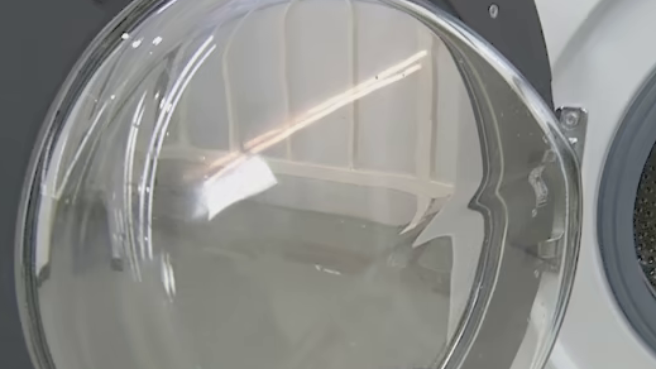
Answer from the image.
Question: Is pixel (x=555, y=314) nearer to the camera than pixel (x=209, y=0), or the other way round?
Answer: pixel (x=209, y=0)

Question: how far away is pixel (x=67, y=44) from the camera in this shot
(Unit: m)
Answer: approx. 0.220 m

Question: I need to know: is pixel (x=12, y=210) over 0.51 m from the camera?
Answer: no

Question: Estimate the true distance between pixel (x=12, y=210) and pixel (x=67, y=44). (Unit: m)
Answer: approx. 0.057 m

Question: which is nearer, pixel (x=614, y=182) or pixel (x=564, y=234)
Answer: pixel (x=564, y=234)

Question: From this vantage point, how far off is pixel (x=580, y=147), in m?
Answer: approx. 0.457 m

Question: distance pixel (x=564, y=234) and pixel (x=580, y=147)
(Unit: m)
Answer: approx. 0.146 m

